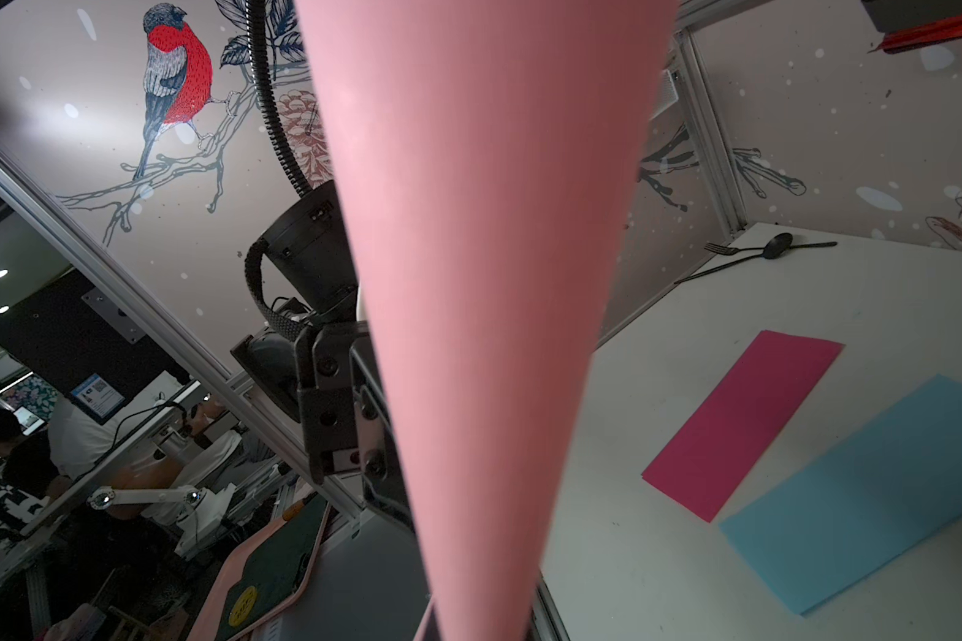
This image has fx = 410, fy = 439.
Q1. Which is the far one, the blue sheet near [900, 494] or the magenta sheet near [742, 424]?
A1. the magenta sheet

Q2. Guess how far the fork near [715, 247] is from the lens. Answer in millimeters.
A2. 856 millimeters

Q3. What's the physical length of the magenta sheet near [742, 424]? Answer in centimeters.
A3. 29.9 centimeters

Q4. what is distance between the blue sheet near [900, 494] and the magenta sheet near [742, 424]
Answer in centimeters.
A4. 16.0 centimeters

